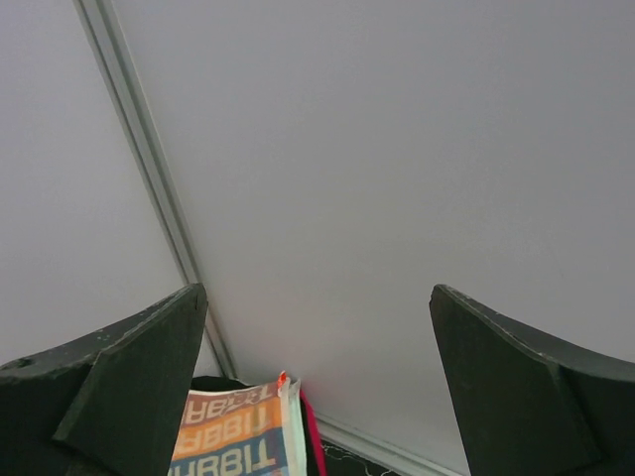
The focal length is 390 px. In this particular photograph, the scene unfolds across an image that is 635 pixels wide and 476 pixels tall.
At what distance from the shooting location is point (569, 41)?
290 millimetres

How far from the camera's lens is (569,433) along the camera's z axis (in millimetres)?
67

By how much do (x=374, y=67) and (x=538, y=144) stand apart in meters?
0.163

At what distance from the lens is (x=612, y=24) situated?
0.273 metres

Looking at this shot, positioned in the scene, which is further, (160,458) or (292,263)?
(292,263)

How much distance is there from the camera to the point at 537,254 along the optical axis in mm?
381

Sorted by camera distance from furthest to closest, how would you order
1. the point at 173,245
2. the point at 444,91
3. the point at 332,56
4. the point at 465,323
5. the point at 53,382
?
the point at 173,245 > the point at 332,56 > the point at 444,91 > the point at 465,323 > the point at 53,382

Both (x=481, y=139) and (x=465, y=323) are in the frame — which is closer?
(x=465, y=323)

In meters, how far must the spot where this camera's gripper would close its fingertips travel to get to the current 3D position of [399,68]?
0.286

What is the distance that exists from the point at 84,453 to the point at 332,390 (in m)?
0.647

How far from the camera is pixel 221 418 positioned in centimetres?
68.5

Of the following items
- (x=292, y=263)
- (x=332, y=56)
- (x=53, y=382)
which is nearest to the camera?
(x=53, y=382)

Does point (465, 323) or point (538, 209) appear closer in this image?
point (465, 323)

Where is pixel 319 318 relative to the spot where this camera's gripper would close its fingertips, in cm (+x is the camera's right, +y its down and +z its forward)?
(0.0, 9.8, 44.6)

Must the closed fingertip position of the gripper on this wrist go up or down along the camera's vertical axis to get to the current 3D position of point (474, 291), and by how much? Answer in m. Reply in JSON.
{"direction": "down", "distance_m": 0.036}

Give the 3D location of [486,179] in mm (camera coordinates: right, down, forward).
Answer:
(158, -60, 370)

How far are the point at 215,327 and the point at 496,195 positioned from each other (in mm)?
581

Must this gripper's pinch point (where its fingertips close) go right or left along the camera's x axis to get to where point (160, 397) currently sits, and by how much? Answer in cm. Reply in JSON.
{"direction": "left", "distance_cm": 4.3}

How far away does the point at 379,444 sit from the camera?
2.172 feet

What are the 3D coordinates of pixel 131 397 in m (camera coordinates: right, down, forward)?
(-0.045, 0.036, 0.091)

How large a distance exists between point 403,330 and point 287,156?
27.6 centimetres

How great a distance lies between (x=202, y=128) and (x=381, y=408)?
51.1cm

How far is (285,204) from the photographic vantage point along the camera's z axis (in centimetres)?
50.8

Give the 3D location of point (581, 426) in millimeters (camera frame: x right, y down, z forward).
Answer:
(43, 31, 64)

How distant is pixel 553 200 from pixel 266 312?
0.457 meters

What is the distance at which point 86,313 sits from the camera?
21.40 inches

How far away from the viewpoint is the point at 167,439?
0.365ft
